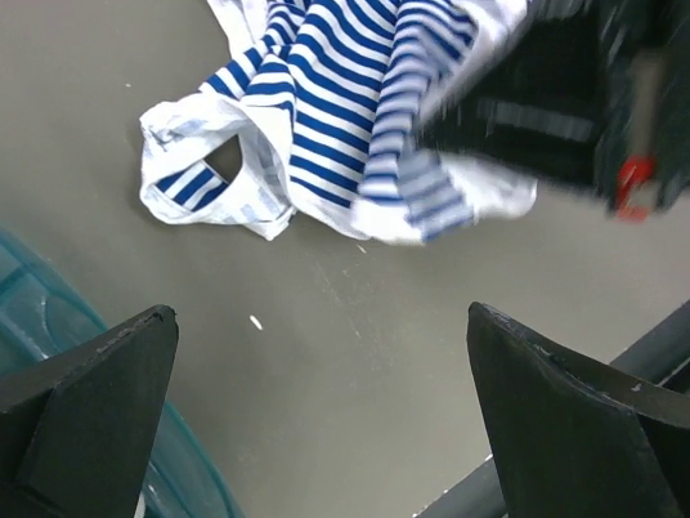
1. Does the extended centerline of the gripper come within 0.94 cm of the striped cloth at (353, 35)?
Nope
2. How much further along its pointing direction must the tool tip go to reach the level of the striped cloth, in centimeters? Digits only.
14.4
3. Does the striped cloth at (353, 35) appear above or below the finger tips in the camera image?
Above
